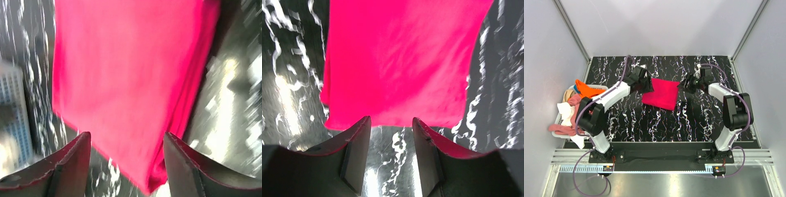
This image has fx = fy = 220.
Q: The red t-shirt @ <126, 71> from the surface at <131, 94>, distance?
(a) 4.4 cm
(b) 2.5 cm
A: (b) 2.5 cm
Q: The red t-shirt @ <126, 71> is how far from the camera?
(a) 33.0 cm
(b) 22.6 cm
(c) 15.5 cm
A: (b) 22.6 cm
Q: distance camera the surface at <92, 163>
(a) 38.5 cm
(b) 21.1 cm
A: (a) 38.5 cm
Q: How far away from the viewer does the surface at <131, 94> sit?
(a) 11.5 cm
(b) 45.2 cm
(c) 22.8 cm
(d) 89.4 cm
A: (c) 22.8 cm
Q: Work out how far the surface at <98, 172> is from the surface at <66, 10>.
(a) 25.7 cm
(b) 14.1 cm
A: (a) 25.7 cm
